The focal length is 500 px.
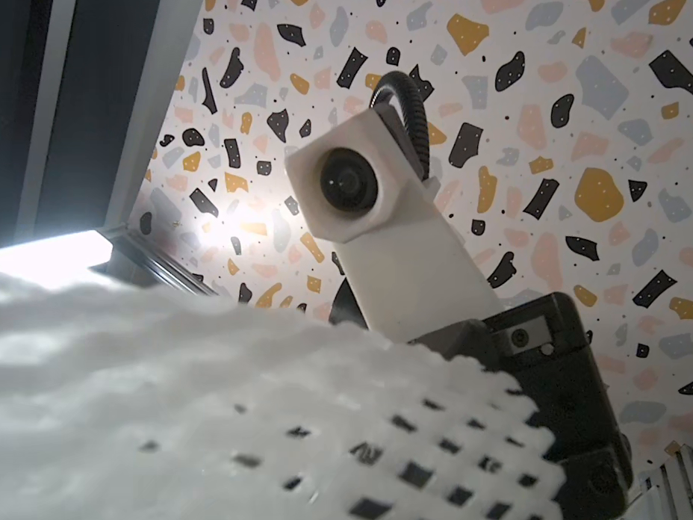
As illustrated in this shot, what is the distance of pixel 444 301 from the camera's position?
0.182 metres

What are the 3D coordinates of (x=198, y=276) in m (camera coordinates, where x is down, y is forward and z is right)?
(0.032, 0.923, -0.252)

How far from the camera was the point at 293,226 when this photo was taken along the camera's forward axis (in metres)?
0.829

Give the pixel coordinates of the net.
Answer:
(169,458)

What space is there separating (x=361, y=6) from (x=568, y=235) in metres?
0.401

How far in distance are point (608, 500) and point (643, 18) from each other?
60.2cm

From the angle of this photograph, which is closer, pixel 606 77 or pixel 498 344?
pixel 498 344

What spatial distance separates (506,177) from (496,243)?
85 mm

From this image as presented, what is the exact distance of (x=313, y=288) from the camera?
0.832 m

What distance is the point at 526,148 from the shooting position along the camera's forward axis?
655 mm

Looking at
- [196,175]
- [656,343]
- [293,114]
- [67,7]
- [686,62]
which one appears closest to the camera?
[686,62]

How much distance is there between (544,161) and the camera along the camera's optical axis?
648mm

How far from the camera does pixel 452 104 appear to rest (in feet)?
2.260

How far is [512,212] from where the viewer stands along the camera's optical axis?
0.677 meters

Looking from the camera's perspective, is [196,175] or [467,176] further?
[196,175]

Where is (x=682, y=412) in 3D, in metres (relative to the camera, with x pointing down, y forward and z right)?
(0.192, 0.616, 0.459)

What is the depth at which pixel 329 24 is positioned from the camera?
0.746 metres

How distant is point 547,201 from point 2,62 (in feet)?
6.557
